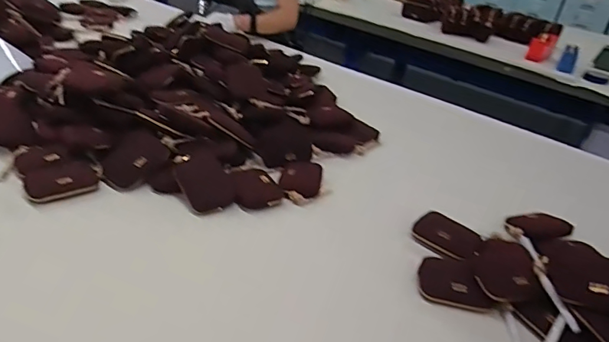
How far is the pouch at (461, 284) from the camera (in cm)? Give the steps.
Edge pixels: (418, 286), (495, 302)
True span ≈ 12.2 cm
Span in the image = √((495 - 418)² + (302 - 286)²) = 79 px
Focal length ≈ 460 px
Distance from the camera = focal length · true span / span in the image = 460 · 12.2 / 79 = 71.0 cm
